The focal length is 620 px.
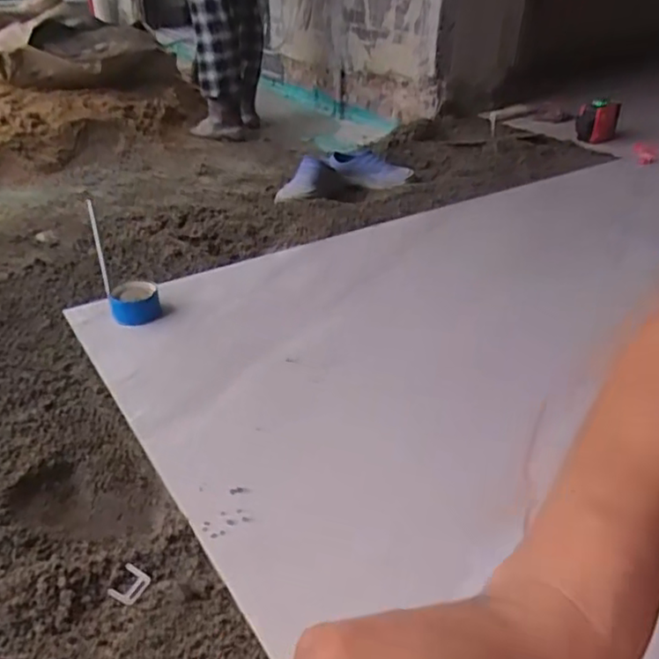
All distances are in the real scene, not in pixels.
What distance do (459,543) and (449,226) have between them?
2.593 ft

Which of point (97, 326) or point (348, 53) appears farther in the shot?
point (348, 53)

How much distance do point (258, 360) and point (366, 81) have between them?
1469mm

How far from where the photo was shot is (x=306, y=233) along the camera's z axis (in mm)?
1246

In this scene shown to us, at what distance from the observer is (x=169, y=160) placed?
5.953 feet

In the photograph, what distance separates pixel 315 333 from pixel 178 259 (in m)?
0.34

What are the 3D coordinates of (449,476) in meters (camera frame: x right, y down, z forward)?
(0.138, 0.169, 0.723)

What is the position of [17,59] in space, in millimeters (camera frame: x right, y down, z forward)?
(-946, -817, 1856)

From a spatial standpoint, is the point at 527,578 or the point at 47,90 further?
the point at 47,90

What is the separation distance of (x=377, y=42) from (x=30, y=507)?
167.8 centimetres

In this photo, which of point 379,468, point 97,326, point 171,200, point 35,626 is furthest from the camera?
point 171,200

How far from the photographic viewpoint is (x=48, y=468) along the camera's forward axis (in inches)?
28.10

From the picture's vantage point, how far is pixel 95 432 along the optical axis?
77.3 cm

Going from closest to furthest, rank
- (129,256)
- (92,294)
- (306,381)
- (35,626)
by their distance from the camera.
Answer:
(35,626) → (306,381) → (92,294) → (129,256)

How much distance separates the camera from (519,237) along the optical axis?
1.25 meters

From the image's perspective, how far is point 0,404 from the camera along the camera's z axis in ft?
2.60

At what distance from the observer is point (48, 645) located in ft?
1.74

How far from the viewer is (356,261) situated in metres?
1.15

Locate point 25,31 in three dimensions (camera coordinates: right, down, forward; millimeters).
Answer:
(-954, -934, 1923)

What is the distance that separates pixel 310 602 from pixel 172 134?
5.753ft

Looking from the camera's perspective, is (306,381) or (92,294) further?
(92,294)

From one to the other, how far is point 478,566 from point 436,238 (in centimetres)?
77.3

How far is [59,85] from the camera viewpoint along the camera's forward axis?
76.05 inches
